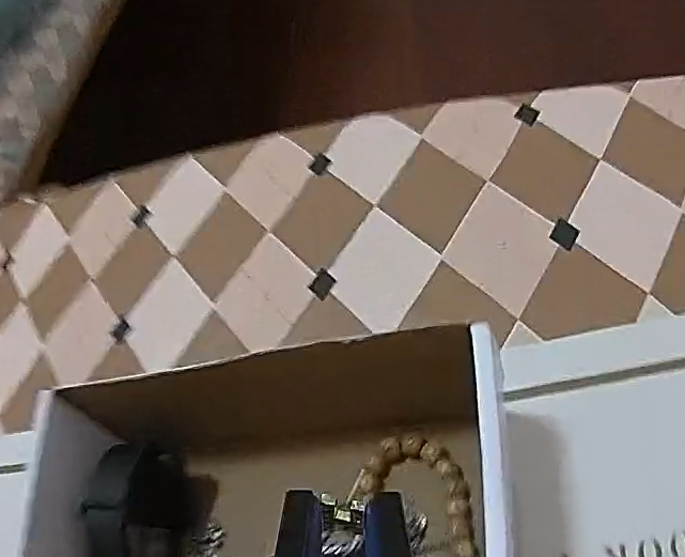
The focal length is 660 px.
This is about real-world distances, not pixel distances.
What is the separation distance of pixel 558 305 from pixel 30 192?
565 millimetres

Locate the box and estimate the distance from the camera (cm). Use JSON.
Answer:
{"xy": [48, 537], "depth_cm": 22.8}

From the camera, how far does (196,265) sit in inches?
14.39

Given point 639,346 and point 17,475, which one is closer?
point 639,346

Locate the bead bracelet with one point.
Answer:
(455, 480)

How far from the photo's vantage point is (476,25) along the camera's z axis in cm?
115.0

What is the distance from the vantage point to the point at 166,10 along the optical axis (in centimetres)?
157.5

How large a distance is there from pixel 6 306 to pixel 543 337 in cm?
34.1

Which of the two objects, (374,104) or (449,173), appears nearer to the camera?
(449,173)

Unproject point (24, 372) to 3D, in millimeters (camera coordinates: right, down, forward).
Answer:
(-195, 54, 367)

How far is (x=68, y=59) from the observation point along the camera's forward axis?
0.699 metres

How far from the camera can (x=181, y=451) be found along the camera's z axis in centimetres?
29.2

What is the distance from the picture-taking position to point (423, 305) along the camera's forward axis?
0.303 metres

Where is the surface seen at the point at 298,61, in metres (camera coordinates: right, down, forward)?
(-0.085, -0.427, 1.246)

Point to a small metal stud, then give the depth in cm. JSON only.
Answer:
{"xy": [342, 517], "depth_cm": 25.3}

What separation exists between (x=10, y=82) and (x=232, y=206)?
414 mm

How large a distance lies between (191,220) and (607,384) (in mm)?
252

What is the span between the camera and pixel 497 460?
7.13 inches

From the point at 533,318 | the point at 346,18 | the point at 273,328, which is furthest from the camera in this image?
the point at 346,18

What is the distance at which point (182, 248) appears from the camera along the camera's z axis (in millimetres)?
377
